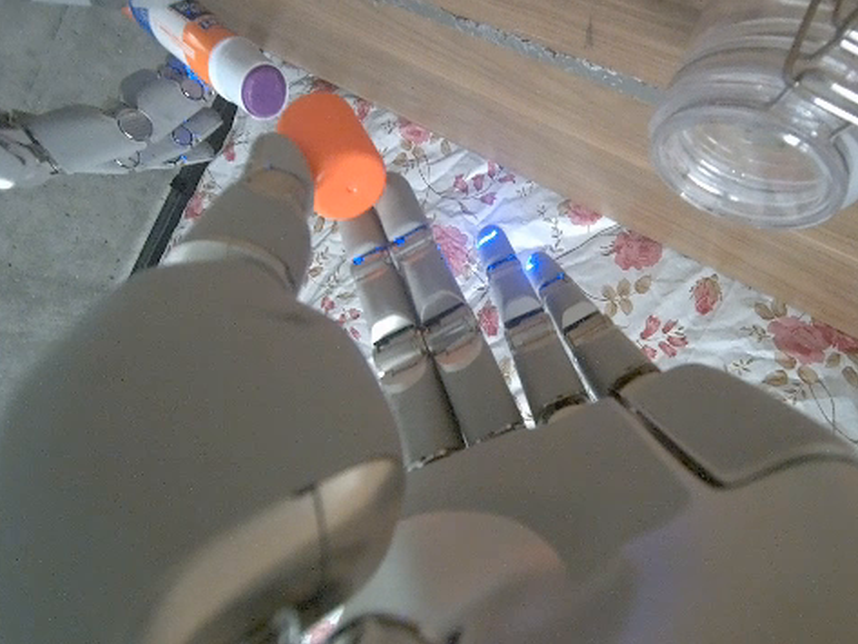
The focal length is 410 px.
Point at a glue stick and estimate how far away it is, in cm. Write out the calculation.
Location: (231, 66)
Edge pixels: (192, 71), (225, 28)
Size in pixels = sqrt((225 - 192)^2 + (71 - 28)^2) = 54 px
True size: about 2.4 cm
Distance = focal length * true size / size in pixels = 410 * 2.4 / 54 = 18.2 cm
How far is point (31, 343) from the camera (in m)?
0.72
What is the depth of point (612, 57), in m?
0.27
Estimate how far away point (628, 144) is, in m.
0.35
